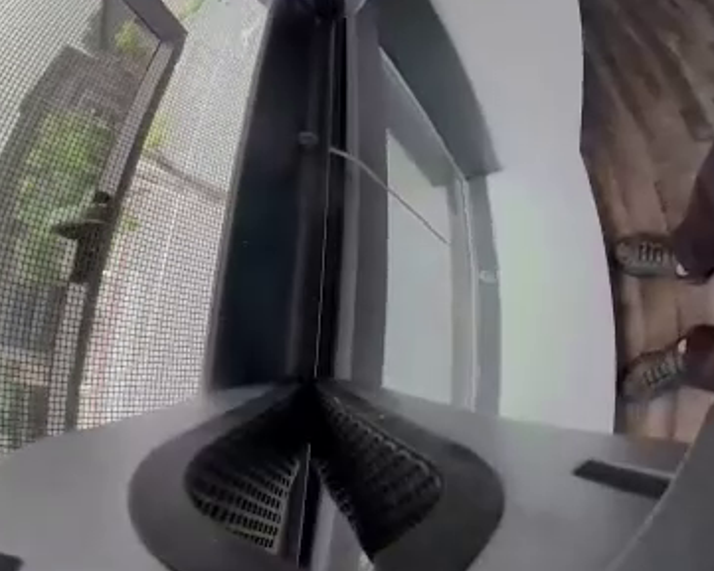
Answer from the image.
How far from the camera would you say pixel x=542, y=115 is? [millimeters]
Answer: 642 millimeters
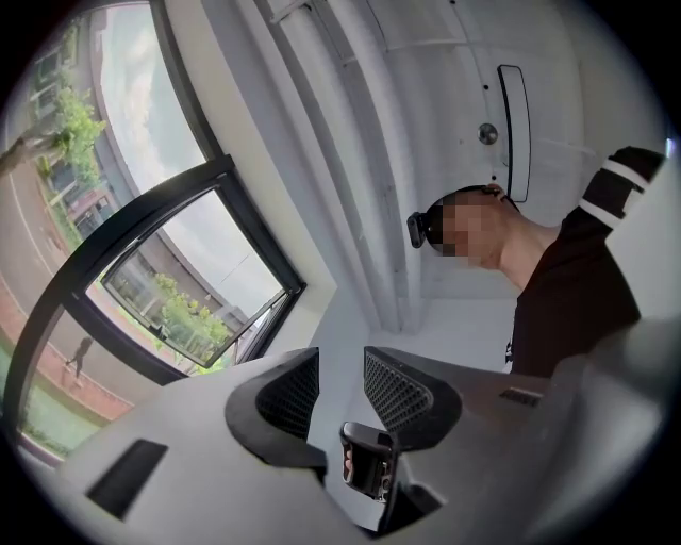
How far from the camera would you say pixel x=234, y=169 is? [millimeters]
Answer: 646 millimeters
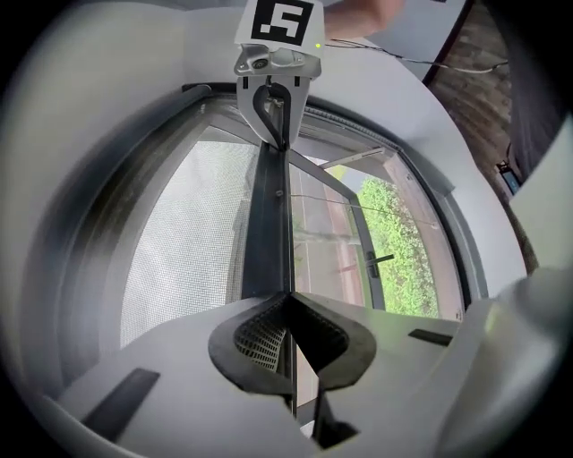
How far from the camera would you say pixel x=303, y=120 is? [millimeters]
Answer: 378 millimeters
